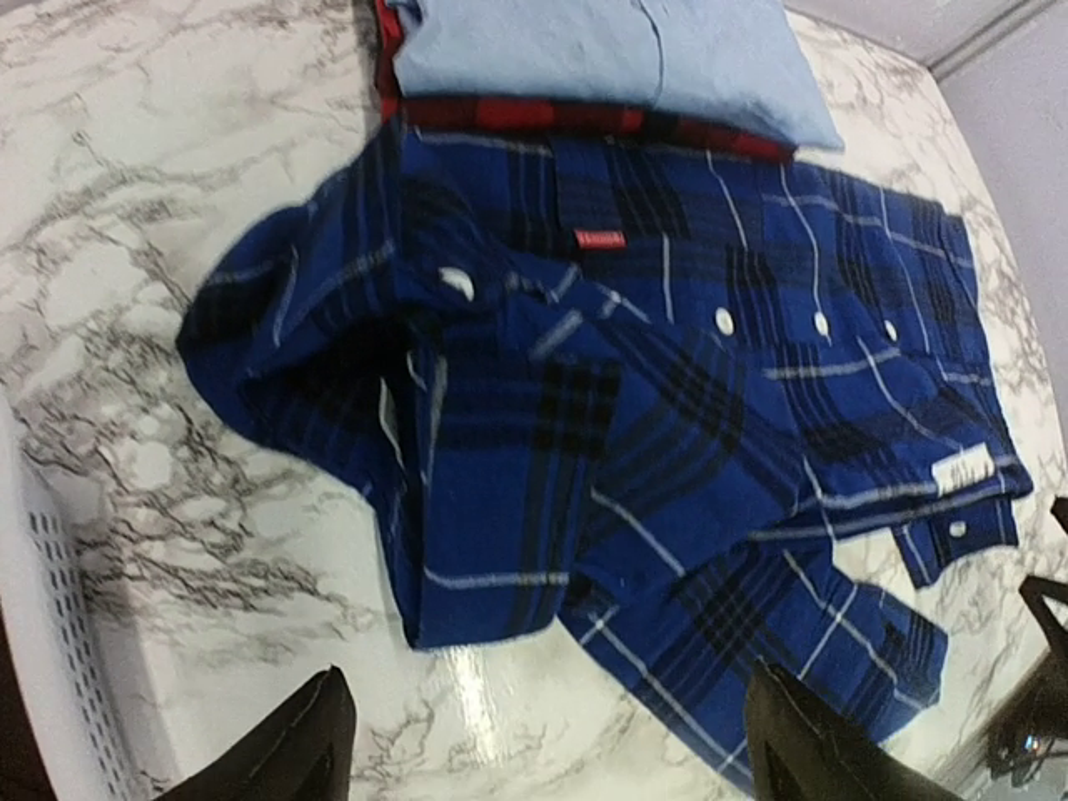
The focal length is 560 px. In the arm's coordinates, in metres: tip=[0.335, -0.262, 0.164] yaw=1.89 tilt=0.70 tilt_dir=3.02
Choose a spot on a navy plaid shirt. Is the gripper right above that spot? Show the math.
Navy plaid shirt: pixel (613, 379)
Spot straight below the gripper: (461, 622)
Offset right in the picture ~ 0.041 m
Offset up in the picture ~ 0.076 m
Picture right, in the arm's axes = (cos(yaw), sin(yaw)) = (cos(1.89), sin(1.89)) = (-0.314, 0.949)
Picture up, in the arm's axes = (-sin(yaw), cos(yaw)) = (-0.949, -0.314)
Move = offset right * picture right + offset up * picture up = 0.041 * (-0.314, 0.949) + 0.076 * (-0.949, -0.314) = (-0.085, 0.015) m
Target = tip + move = (0.335, -0.262) + (-0.085, 0.015) = (0.250, -0.247) m
Distance to move = sqrt((-0.085)**2 + 0.015**2) = 0.086 m
Lined up (within 0.02 m)? 0.086 >= 0.02, so no
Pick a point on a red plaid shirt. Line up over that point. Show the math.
Red plaid shirt: pixel (503, 115)
Spot straight below the gripper: (461, 622)
Offset right in the picture ~ 0.021 m
Offset up in the picture ~ 0.222 m
Picture right, in the arm's axes = (cos(yaw), sin(yaw)) = (cos(1.89), sin(1.89)) = (-0.314, 0.949)
Picture up, in the arm's axes = (-sin(yaw), cos(yaw)) = (-0.949, -0.314)
Move = offset right * picture right + offset up * picture up = 0.021 * (-0.314, 0.949) + 0.222 * (-0.949, -0.314) = (-0.217, -0.050) m
Target = tip + move = (0.335, -0.262) + (-0.217, -0.050) = (0.118, -0.312) m
Distance to move = sqrt((-0.217)**2 + (-0.050)**2) = 0.223 m
Already lined up (within 0.02 m)? 0.223 >= 0.02, so no
